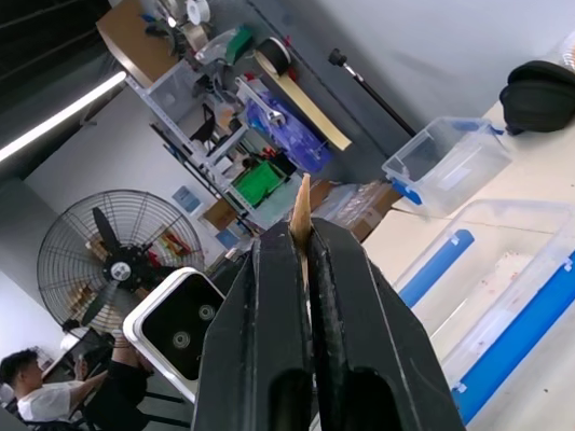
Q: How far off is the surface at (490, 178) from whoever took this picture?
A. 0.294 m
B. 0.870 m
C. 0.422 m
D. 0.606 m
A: D
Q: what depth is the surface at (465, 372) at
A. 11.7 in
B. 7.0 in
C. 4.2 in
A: A
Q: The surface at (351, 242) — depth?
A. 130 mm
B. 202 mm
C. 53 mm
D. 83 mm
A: D
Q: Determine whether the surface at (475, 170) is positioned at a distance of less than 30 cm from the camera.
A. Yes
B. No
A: B
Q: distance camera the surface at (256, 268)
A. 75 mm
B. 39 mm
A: A
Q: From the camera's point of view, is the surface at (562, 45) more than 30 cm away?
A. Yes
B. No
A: A
